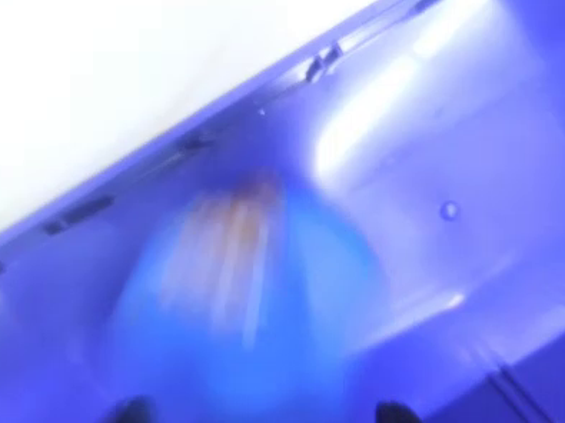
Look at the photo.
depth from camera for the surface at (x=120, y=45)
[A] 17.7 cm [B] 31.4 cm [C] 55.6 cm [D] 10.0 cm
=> A
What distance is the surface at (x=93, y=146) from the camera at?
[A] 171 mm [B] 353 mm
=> A
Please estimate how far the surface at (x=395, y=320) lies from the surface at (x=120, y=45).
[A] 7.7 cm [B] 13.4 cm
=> B
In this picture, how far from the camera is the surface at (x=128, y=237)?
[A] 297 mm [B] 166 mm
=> B
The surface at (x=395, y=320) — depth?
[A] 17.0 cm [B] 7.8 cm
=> A
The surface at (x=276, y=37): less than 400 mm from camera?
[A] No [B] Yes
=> B
